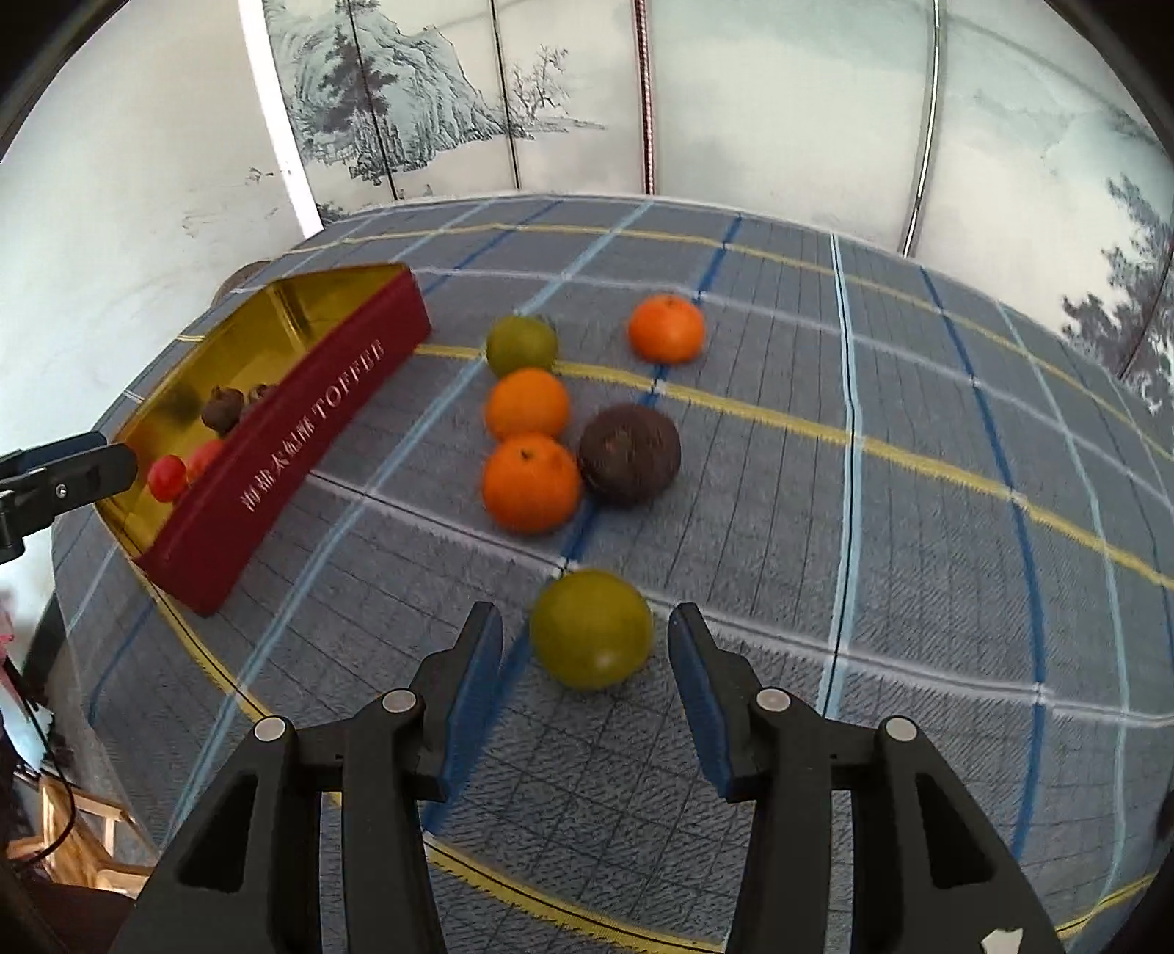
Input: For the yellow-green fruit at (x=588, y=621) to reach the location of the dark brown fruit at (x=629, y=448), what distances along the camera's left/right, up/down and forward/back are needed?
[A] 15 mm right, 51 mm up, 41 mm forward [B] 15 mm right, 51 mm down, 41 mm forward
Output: [A]
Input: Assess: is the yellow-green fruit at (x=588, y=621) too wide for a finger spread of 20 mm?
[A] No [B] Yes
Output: [B]
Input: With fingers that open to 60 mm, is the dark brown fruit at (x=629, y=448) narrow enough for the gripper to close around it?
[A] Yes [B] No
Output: [A]
